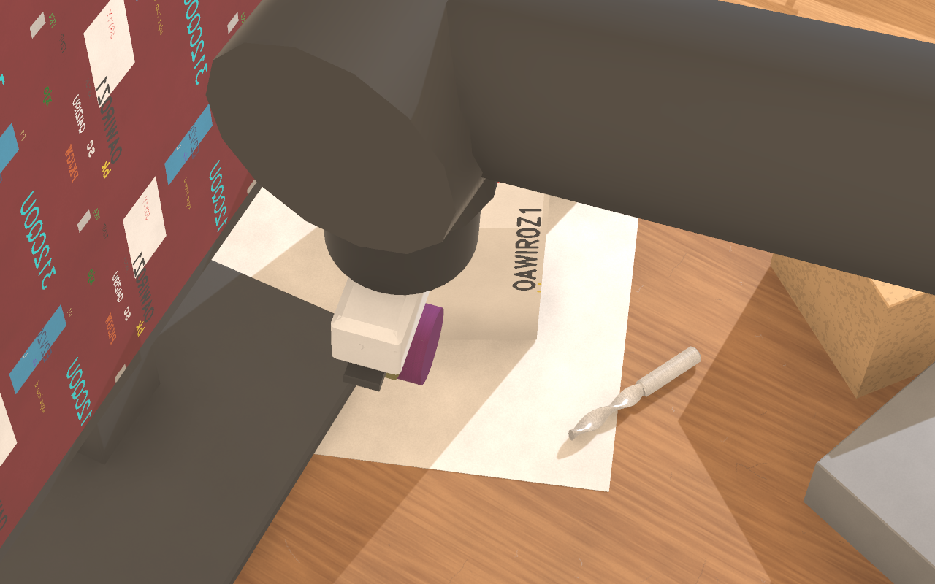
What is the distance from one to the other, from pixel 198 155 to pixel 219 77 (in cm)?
25.8

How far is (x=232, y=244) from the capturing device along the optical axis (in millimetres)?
1131

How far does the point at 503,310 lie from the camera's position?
3.523 feet

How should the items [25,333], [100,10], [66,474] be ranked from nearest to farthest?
[100,10], [25,333], [66,474]

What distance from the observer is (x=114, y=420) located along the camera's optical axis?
3.372ft

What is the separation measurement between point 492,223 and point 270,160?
282mm

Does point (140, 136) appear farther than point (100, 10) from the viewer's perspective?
Yes

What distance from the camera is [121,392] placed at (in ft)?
3.354

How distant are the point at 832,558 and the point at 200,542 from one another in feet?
1.057

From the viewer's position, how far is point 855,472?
100.9 centimetres

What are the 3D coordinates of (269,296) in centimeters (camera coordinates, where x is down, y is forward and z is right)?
(0.3, 110.0, -10.8)

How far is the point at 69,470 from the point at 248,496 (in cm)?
9.4

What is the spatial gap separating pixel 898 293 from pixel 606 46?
1.303 ft

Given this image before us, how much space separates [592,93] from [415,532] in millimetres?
422

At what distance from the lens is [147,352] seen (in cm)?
103.4

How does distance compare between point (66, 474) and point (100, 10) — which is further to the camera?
point (66, 474)

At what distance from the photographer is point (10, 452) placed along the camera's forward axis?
0.902 meters

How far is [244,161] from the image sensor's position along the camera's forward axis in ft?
2.454

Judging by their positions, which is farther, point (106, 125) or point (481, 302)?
point (481, 302)

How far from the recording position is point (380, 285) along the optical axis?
2.695 ft

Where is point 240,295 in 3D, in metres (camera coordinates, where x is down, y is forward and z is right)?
(0.002, 1.100, -0.124)

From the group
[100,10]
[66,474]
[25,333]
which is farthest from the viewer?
[66,474]

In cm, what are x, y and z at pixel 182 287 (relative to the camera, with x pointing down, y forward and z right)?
(-0.2, 101.7, -14.4)
